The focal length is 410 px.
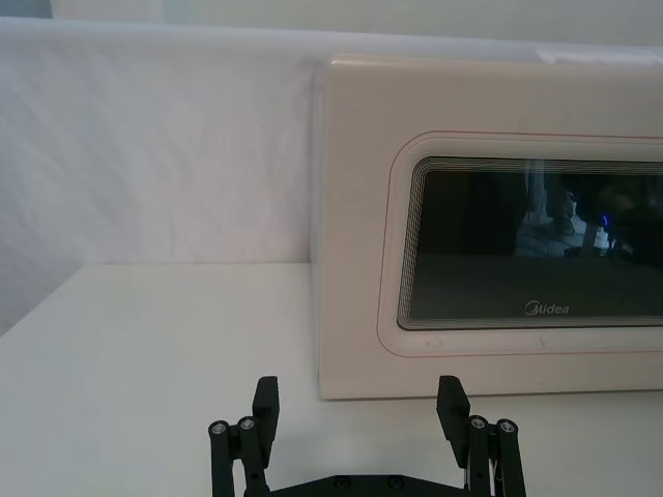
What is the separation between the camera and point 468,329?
30.4 cm

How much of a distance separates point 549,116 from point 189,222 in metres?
0.446

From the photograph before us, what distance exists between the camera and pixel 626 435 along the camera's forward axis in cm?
31.4

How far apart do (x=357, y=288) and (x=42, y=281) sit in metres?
0.497

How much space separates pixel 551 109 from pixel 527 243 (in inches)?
3.54

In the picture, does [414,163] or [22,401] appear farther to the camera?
[22,401]

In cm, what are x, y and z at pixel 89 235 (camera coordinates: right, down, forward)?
(-32.3, -1.7, 53.6)

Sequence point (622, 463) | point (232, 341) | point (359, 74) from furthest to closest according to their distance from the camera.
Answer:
point (232, 341) → point (622, 463) → point (359, 74)

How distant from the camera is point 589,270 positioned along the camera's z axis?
29.6 cm

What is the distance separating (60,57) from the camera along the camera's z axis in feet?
1.472

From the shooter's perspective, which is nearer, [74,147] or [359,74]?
[359,74]

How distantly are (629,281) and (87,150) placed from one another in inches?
22.42

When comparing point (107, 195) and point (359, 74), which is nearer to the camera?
point (359, 74)

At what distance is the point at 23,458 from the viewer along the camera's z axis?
285 millimetres

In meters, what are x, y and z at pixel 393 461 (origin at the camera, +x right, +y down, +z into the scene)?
(0.042, 0.155, 0.298)

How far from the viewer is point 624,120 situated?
0.797ft

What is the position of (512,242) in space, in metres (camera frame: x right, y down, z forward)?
(0.121, -0.004, 0.280)

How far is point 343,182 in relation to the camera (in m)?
0.243

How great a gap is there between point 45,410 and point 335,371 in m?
0.232

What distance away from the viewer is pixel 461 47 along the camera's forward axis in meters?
0.501

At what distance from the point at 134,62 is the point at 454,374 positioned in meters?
0.466

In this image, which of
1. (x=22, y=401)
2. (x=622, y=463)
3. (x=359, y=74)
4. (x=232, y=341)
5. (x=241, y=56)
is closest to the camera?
(x=359, y=74)

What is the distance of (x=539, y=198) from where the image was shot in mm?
267
